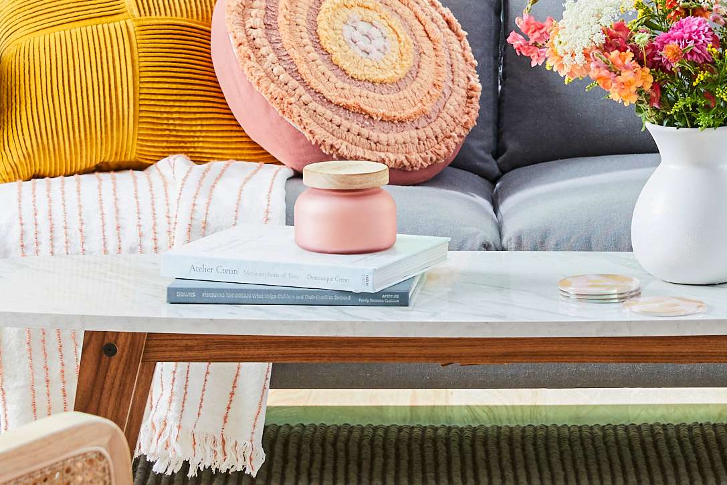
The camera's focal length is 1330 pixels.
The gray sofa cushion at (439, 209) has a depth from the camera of 2.08 m.
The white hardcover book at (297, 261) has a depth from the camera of 1.56 m.
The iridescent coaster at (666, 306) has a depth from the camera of 1.51 m.
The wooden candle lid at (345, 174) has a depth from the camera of 1.59 m.
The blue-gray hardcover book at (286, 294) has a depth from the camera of 1.54 m.
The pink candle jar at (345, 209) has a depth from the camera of 1.60 m.
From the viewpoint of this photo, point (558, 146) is 2.61 m away.
